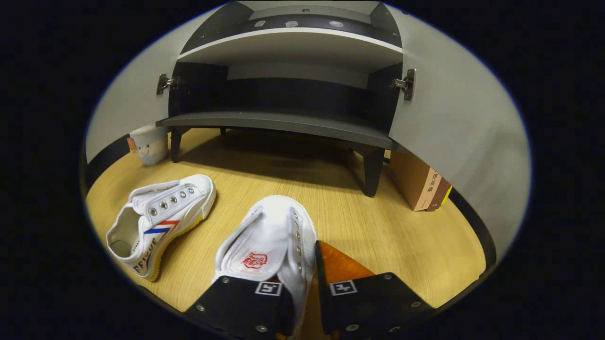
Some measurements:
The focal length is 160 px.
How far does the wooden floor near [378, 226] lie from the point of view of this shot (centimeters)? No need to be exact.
Around 21 cm.
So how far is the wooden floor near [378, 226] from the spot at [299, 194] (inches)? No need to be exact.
Around 6 in.
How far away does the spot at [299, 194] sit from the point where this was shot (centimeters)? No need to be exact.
Around 26 cm.
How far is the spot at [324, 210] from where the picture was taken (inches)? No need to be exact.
Around 9 in.
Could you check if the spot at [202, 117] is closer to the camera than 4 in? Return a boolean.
False
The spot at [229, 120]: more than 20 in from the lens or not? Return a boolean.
False
